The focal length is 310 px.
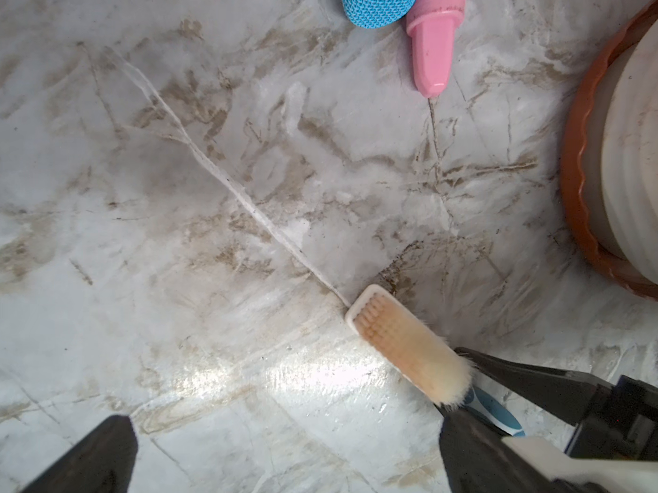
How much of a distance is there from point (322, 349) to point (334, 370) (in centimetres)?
1.7

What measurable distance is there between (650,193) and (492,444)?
0.728 ft

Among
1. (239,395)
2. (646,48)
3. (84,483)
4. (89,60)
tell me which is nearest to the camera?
(84,483)

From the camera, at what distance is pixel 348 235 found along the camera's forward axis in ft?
0.711

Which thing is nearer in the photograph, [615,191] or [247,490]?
[247,490]

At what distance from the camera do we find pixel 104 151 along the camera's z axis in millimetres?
166

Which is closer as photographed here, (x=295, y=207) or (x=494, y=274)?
(x=295, y=207)

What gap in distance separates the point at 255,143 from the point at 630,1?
0.298 m

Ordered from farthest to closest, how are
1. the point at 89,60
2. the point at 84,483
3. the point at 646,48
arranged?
the point at 646,48
the point at 89,60
the point at 84,483

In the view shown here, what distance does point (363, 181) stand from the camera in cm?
21.6

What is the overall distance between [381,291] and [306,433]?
0.108 metres

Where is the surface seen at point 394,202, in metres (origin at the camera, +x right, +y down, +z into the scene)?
(0.043, -0.028, 0.225)

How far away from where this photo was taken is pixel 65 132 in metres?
0.159

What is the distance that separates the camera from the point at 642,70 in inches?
8.85

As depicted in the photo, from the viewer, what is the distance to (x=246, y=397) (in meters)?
0.205

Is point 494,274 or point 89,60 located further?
point 494,274

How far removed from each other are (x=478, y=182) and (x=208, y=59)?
0.197m

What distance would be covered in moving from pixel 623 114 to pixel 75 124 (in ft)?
1.084

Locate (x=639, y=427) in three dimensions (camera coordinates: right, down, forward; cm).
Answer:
(14.5, 8.0, 16.9)

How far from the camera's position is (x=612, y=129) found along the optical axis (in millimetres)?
230

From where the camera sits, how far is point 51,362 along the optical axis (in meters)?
0.166

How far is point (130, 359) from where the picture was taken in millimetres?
180

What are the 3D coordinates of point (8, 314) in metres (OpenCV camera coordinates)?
(-0.182, 0.036, 0.157)
